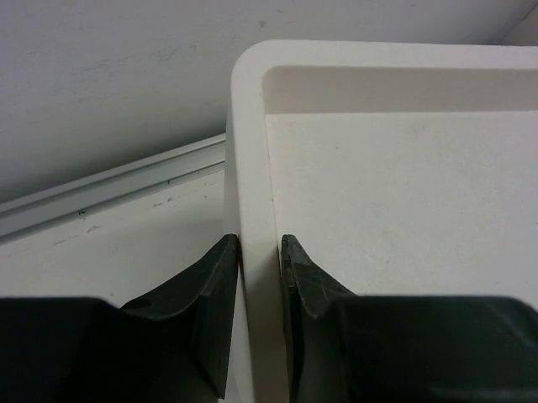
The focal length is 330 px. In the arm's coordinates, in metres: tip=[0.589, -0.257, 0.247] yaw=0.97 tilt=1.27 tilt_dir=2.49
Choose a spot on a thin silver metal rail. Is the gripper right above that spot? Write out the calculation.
Thin silver metal rail: at (109, 180)
Where the gripper would land: (258, 242)
Offset right in the image ≈ -0.164 m
Offset up in the image ≈ 0.142 m
Image right, in the arm's axes = (cos(yaw), sin(yaw)) = (cos(0.97), sin(0.97)) = (0.565, 0.825)
Image up, in the arm's axes = (-sin(yaw), cos(yaw)) = (-0.825, 0.565)
Move = offset right * image right + offset up * image up = -0.164 * (0.565, 0.825) + 0.142 * (-0.825, 0.565) = (-0.210, -0.055) m
Goal = tip + move = (0.589, -0.257) + (-0.210, -0.055) = (0.379, -0.312) m
Distance to move = sqrt((-0.210)^2 + (-0.055)^2) = 0.217 m
Lined up (within 0.02 m)? 0.217 >= 0.02, so no
